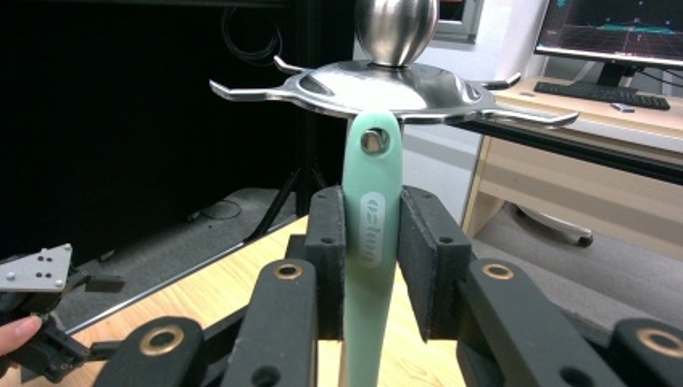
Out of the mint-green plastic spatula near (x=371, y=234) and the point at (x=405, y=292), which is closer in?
The mint-green plastic spatula near (x=371, y=234).
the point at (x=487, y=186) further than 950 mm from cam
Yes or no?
Yes.
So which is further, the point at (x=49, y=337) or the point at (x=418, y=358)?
The point at (x=418, y=358).
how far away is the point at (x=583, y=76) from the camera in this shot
1724 mm.
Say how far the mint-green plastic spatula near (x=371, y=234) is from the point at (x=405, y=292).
512 mm.
